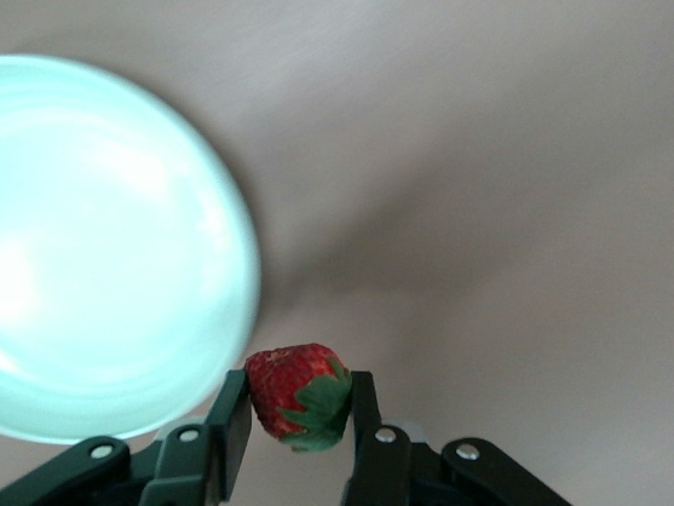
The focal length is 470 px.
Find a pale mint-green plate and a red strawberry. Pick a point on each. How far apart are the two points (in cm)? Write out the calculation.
Pale mint-green plate: at (70, 253), depth ≈ 24.5 cm
Red strawberry: at (295, 392), depth ≈ 14.1 cm
Offset in the image plane ≈ 13.0 cm
Depth offset = 24.5 − 14.1 = 10.4 cm
Distance = √(offset in the image plane² + depth offset²) = √(13.0² + 10.4²) = 16.6 cm
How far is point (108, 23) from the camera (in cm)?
22.0
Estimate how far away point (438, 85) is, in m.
0.23
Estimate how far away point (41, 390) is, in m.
0.26
